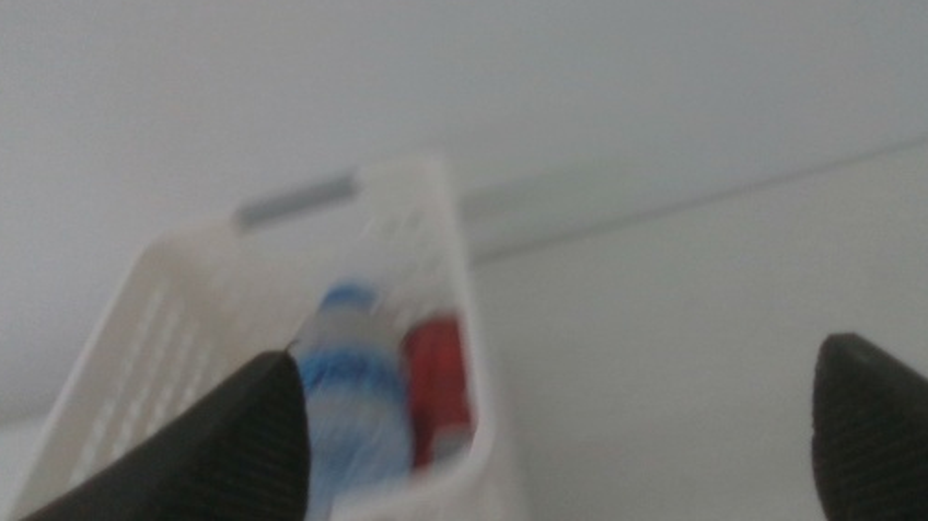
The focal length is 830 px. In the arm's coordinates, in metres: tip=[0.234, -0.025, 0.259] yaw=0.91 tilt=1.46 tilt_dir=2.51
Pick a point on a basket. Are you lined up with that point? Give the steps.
Basket: at (229, 280)
Going straight down, the gripper lands: below the picture
Gap right in the picture ≈ -0.222 m
Gap up in the picture ≈ 0.316 m
Picture right, in the arm's axes = (cos(yaw), sin(yaw)) = (cos(0.91), sin(0.91)) = (0.614, 0.790)
Picture up, in the arm's axes = (-sin(yaw), cos(yaw)) = (-0.790, 0.614)
Move = gap right · picture right + gap up · picture up = -0.222 · (0.614, 0.790) + 0.316 · (-0.790, 0.614) = (-0.386, 0.019) m
Goal = tip + move = (0.234, -0.025) + (-0.386, 0.019) = (-0.152, -0.006) m
Length of the move = √((-0.386)² + 0.019²) = 0.386 m
Lined up (within 0.02 m)? 0.386 ≥ 0.02, so no
